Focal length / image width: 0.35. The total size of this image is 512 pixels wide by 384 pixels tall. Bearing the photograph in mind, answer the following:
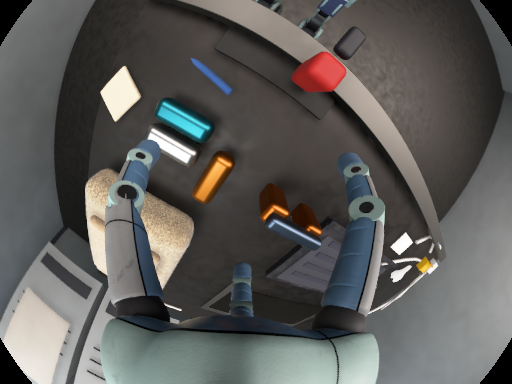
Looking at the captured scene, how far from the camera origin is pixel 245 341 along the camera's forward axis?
0.020 meters

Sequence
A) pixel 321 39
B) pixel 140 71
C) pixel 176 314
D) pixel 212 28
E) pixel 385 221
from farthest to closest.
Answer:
pixel 176 314, pixel 321 39, pixel 385 221, pixel 140 71, pixel 212 28

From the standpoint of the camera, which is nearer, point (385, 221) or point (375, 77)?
point (385, 221)

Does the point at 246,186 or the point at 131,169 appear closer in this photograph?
the point at 131,169

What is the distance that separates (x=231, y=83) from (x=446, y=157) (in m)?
2.280

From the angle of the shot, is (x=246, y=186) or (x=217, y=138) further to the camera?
(x=246, y=186)

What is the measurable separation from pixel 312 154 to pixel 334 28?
1053 millimetres

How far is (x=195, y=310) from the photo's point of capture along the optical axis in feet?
2.684

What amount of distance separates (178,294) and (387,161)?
99.9 cm

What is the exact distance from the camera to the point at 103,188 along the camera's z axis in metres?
0.305

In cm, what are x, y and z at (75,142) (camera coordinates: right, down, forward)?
(-167.1, -45.8, 98.4)

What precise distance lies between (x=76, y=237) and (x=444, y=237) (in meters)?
5.303

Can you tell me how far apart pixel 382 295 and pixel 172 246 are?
1327 millimetres

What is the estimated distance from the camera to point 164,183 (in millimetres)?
409

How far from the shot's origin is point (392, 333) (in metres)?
1.384

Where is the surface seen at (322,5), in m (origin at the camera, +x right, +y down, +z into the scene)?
(0.223, -0.625, 0.325)

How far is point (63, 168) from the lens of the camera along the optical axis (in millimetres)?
1095

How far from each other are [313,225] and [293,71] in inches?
12.50

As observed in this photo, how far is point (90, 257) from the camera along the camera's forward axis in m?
1.576

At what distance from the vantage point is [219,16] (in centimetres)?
20.2

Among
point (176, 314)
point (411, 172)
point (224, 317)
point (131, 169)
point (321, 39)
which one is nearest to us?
point (224, 317)

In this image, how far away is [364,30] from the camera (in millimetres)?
666

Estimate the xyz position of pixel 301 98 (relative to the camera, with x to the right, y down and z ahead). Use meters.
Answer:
(0.089, -0.183, 0.306)
